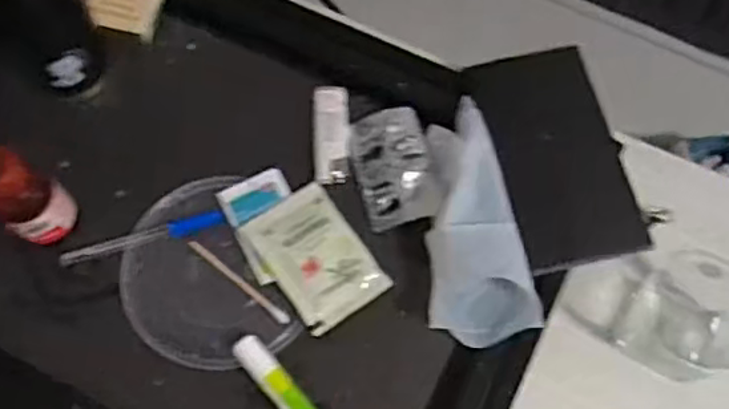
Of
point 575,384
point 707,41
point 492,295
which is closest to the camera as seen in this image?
point 492,295

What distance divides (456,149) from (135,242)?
0.814 feet

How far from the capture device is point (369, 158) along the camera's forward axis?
0.596 m

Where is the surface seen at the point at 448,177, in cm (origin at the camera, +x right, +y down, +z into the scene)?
(6.1, -2.0, 55.7)

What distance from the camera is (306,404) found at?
52.3cm

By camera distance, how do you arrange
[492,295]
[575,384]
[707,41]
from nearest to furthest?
[492,295], [575,384], [707,41]

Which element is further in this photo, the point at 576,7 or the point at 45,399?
the point at 576,7

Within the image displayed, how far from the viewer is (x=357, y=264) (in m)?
0.570

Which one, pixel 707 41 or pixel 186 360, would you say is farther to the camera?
pixel 707 41

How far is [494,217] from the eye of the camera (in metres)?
0.535

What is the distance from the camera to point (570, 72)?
0.592 m

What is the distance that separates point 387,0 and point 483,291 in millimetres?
858

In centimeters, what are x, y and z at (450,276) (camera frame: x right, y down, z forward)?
(5.8, 4.9, 52.5)

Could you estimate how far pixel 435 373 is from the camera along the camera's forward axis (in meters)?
0.549

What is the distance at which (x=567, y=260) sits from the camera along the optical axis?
55.9 centimetres

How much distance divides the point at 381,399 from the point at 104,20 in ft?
1.211

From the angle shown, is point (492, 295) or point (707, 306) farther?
point (707, 306)

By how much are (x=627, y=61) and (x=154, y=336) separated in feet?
3.245

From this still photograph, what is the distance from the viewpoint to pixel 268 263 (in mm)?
561

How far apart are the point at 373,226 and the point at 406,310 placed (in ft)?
0.223

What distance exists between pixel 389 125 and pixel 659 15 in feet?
2.639

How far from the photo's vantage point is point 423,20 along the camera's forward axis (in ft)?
4.246

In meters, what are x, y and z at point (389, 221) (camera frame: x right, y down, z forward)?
(0.019, 0.013, 0.582)
